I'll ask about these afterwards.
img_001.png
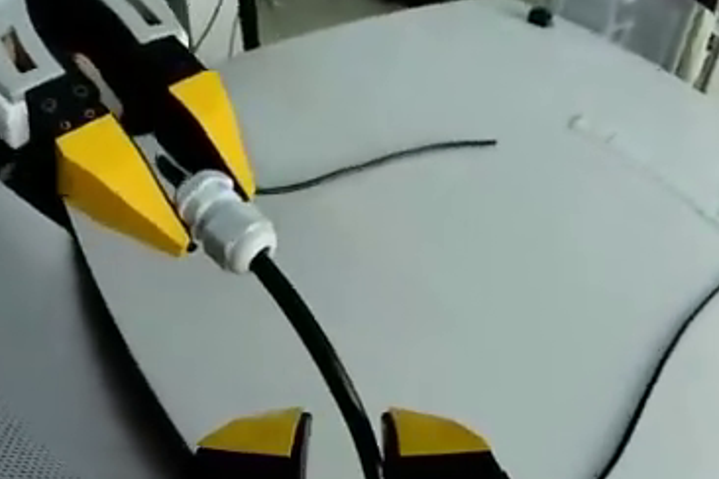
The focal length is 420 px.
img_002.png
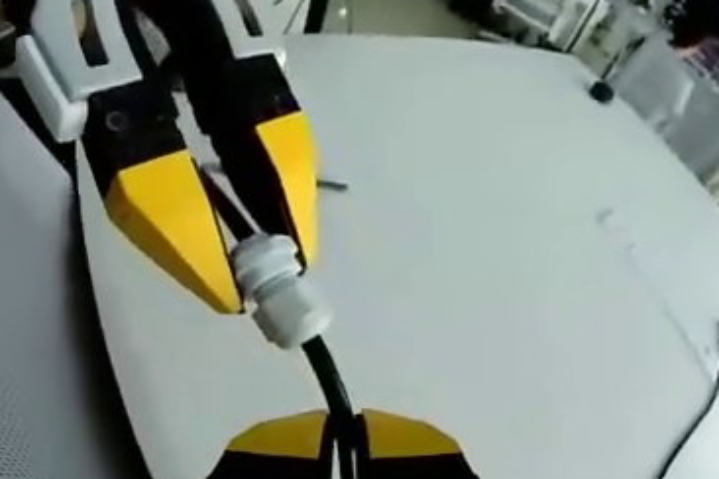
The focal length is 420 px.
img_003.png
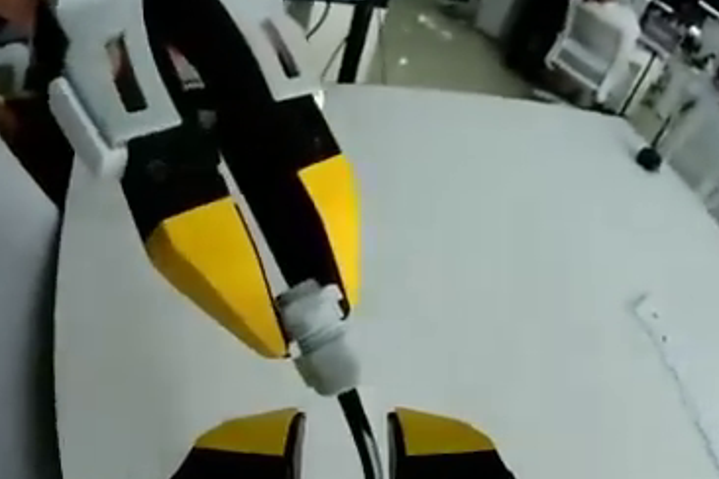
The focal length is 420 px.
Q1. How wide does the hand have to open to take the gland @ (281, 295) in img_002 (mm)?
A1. 19 mm.

